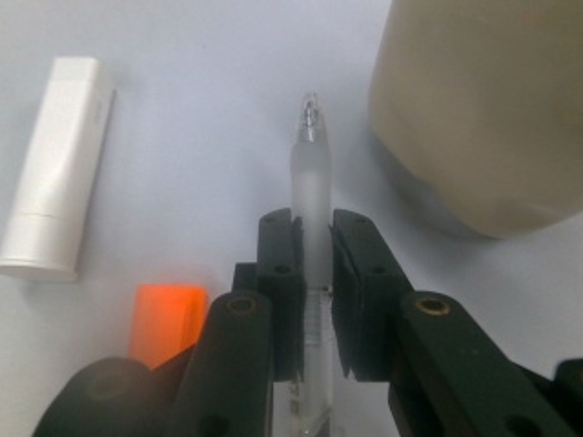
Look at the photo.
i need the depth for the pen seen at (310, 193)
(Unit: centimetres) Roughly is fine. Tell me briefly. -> 9 cm, roughly.
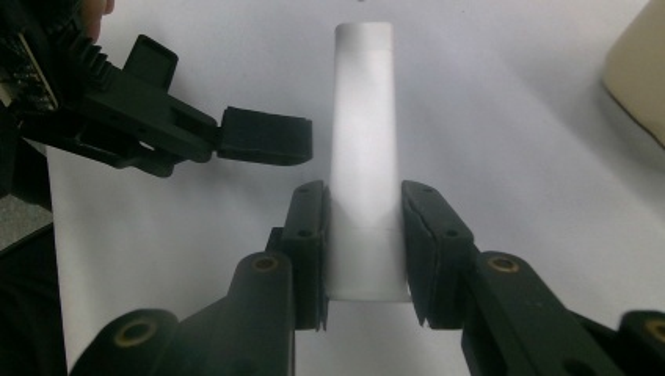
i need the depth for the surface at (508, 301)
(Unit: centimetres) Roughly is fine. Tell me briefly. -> 5 cm, roughly.
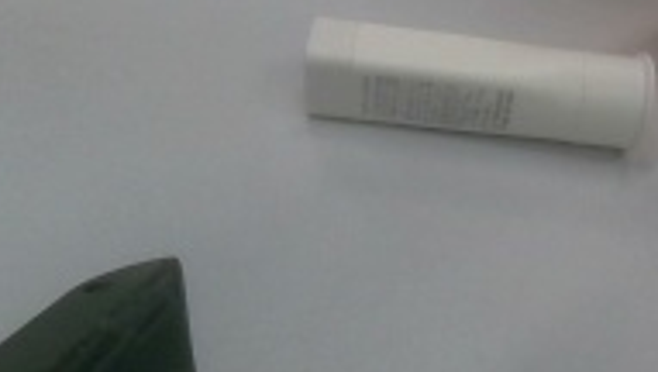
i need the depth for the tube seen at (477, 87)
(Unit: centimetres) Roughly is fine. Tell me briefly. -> 19 cm, roughly.
